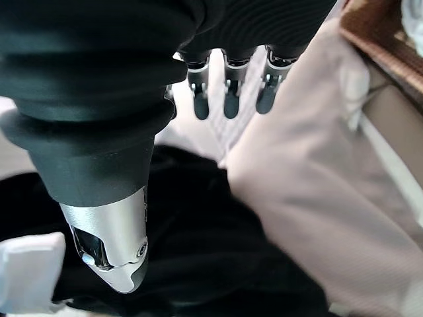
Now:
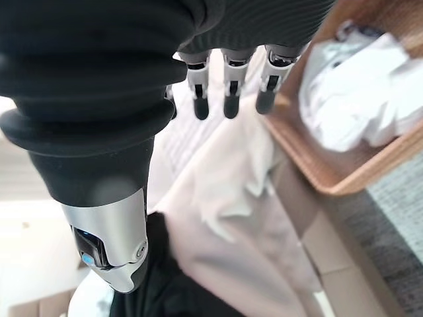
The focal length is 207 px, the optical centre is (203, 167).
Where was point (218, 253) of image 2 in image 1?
[309, 197]
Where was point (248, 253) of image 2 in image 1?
[347, 196]
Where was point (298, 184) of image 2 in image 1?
[408, 114]
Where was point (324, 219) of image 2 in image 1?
out of view
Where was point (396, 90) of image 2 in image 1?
out of view
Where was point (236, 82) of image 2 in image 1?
on the gripper
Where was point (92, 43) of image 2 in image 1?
on the gripper
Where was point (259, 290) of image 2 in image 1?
[365, 235]
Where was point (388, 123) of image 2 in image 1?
out of view
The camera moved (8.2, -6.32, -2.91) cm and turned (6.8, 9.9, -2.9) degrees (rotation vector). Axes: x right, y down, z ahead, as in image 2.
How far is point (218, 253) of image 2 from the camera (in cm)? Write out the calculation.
In image 1: (309, 197)
Lens distortion: small
Without the rotation = (309, 197) rotated by (-6.8, -9.9, 2.9) degrees = (267, 224)
Disparity in x = 267 - 218 = 49 px
Pixels from centre = 267 - 203 = 64 px
Depth = (focal length · move right - pixels from centre · move ahead) / disparity = (207 · 8.2 - 64 · (-2.91)) / 49 = (1697.4 - (-186.24)) / 49 = 1883.64 / 49 = 38.4 cm
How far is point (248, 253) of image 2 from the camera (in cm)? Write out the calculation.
In image 1: (347, 196)
Lens distortion: small
Without the rotation = (347, 196) rotated by (-6.8, -9.9, 2.9) degrees = (300, 224)
Disparity in x = 300 - 248 = 52 px
Pixels from centre = 300 - 203 = 97 px
Depth = (focal length · move right - pixels from centre · move ahead) / disparity = (207 · 8.2 - 97 · (-2.91)) / 52 = (1697.4 - (-282.27)) / 52 = 1979.67 / 52 = 38.1 cm
